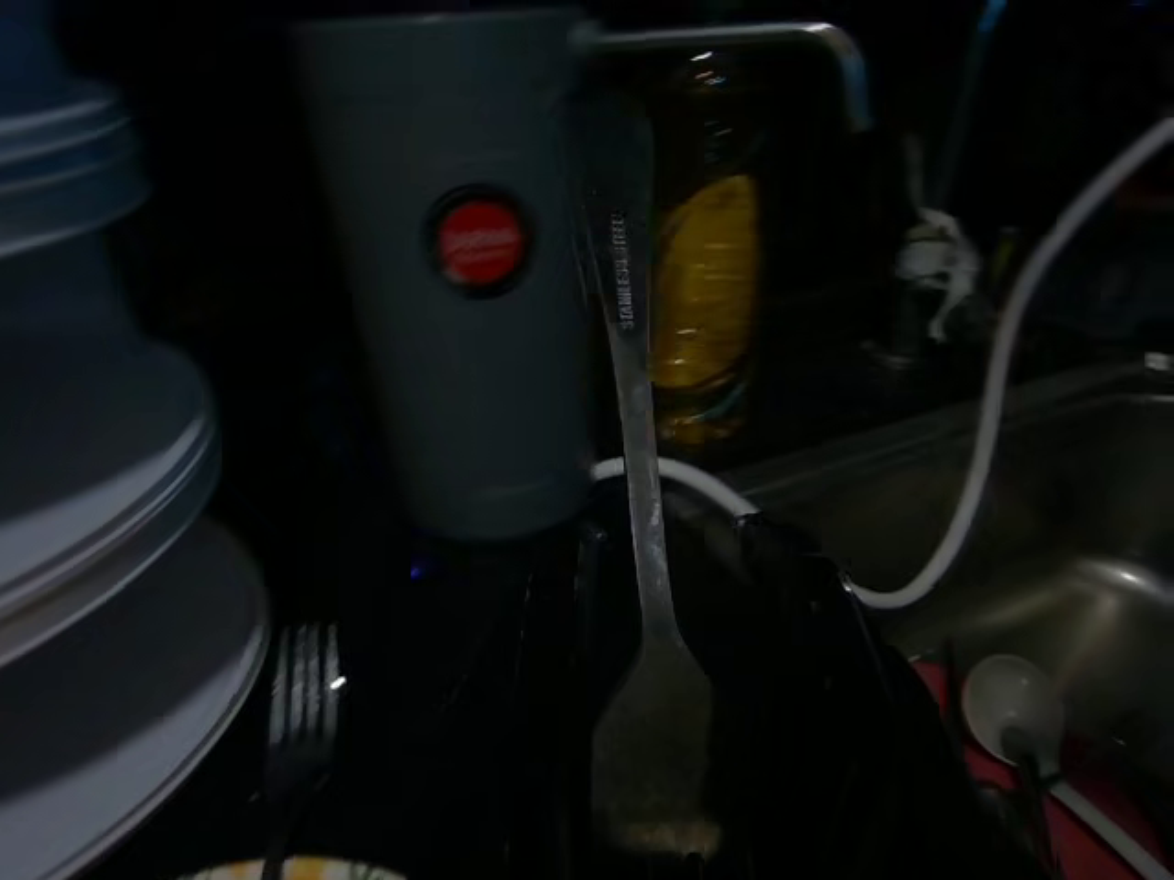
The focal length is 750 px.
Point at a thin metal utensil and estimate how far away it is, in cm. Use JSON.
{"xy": [307, 679], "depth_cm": 29.7}
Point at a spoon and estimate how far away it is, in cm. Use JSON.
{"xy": [1009, 695], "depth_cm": 52.2}
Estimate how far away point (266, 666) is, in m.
0.307
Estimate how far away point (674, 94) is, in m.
0.383
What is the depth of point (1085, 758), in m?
0.510
